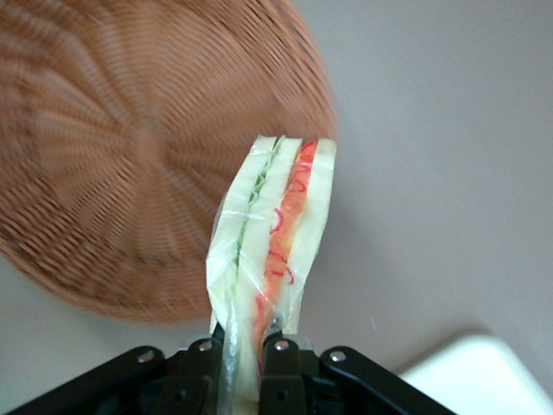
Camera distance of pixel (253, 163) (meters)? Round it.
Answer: Somewhere near 0.18 meters.
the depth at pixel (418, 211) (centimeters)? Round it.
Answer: Approximately 29 centimeters.
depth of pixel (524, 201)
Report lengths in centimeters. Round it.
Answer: Roughly 28 centimeters from the viewpoint.
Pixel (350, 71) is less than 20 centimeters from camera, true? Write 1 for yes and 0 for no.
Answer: 0
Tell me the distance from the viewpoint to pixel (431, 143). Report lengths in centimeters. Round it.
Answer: Approximately 28 centimeters.
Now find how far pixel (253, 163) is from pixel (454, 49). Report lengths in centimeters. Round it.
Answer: ~19 centimeters
